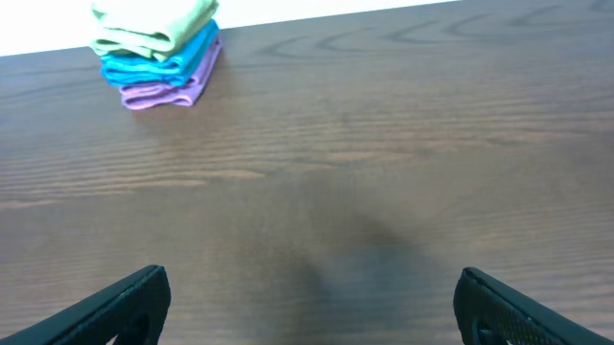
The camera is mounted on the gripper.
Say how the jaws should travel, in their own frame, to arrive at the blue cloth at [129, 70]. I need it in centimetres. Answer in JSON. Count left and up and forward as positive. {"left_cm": 22.1, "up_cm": 1.9, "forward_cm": 32.6}
